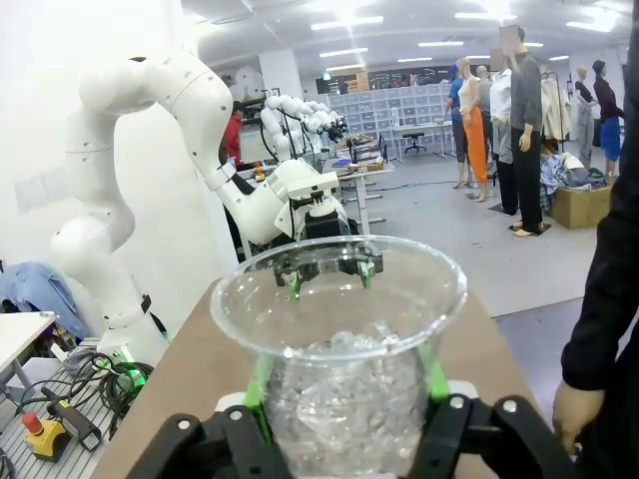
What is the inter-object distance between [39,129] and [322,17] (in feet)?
12.219

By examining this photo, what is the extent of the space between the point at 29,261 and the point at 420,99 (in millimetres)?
5553

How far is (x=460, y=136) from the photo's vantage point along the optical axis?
13.312ft

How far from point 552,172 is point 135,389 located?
3.556 m

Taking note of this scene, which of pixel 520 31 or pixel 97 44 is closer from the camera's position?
pixel 97 44

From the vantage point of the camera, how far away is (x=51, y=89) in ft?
4.719

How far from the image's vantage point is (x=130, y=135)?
1.536m

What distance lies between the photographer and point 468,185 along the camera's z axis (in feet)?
14.143

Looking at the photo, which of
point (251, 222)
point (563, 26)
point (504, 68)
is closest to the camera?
point (251, 222)

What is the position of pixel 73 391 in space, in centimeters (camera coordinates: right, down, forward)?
(-57.3, 32.5, 64.5)

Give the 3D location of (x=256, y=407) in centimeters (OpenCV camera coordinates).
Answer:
(-2.1, 5.1, 10.7)

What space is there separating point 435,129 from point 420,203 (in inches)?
87.63

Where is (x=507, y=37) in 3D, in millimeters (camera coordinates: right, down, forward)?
(1516, -1733, 2247)

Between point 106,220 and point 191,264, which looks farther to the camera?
point 191,264

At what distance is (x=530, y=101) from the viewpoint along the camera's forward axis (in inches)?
88.87

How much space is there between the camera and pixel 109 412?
2.000ft

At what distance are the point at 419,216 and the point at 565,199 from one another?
1.474 m

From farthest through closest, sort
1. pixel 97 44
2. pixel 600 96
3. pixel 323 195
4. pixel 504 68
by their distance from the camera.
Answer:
pixel 600 96 → pixel 504 68 → pixel 97 44 → pixel 323 195

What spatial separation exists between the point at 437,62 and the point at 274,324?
6.145 meters

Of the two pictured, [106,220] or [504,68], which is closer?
[106,220]

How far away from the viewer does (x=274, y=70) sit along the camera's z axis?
5.178 meters

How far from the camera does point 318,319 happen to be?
15.9 cm

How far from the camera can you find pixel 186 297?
1900mm
